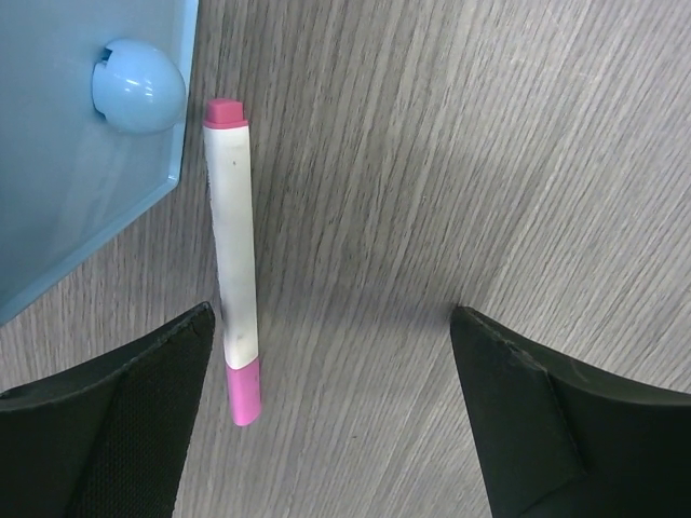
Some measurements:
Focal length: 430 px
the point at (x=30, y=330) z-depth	6.6 in
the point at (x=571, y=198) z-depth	5.1 in
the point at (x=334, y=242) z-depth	5.6 in
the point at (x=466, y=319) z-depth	5.3 in
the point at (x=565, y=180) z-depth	5.0 in
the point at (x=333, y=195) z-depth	5.3 in
